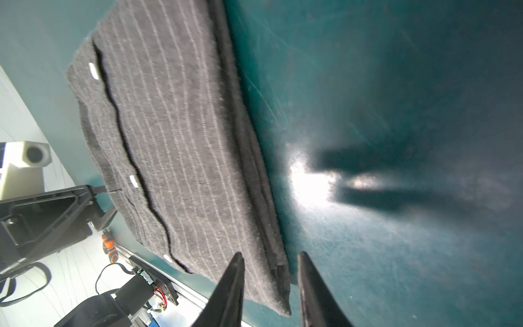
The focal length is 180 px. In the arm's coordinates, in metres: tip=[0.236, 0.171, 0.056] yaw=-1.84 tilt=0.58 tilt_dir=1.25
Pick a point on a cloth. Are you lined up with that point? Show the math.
Cloth: at (171, 141)
Going straight down, the gripper lands at: (298, 210)
Error right in the image ~ -0.084 m
Error up in the image ~ 0.042 m
Image right, in the arm's axes = (cos(yaw), sin(yaw)) = (cos(-1.84), sin(-1.84)) = (-0.266, -0.964)
Image up, in the arm's axes = (-sin(yaw), cos(yaw)) = (0.964, -0.266)
Move = error right * image right + error up * image up = -0.084 * (-0.266, -0.964) + 0.042 * (0.964, -0.266) = (0.063, 0.070) m
New position = tip + move = (0.236, 0.171) + (0.063, 0.070) = (0.299, 0.241) m
Length of the move = sqrt(0.063**2 + 0.070**2) = 0.094 m
Lined up (within 0.02 m)? 0.094 >= 0.02, so no
